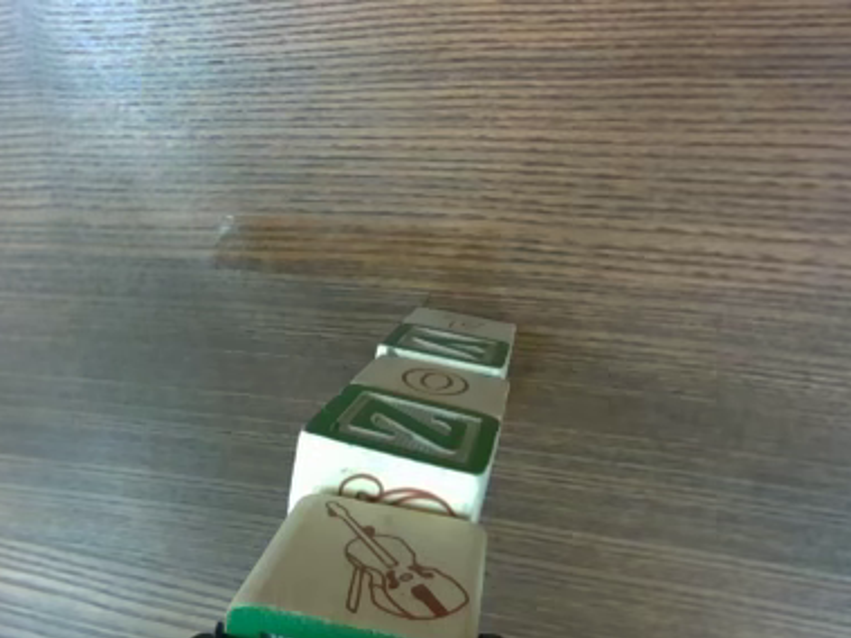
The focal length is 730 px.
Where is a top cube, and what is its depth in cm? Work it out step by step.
Location: (450, 338)
Endpoints: (394, 330), (509, 350)
Apparent size = sqrt((509 - 394)^2 + (350 - 330)^2) = 117 px
Actual size: about 3.0 cm
Distance from the camera = focal length * actual size / apparent size = 730 * 3.0 / 117 = 18.7 cm
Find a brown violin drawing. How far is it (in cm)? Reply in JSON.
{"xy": [414, 591], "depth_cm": 9.3}
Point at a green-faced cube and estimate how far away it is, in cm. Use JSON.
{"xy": [353, 609], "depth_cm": 8.9}
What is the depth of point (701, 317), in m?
0.21
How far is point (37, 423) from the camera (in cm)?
28.2
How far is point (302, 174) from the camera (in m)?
0.23
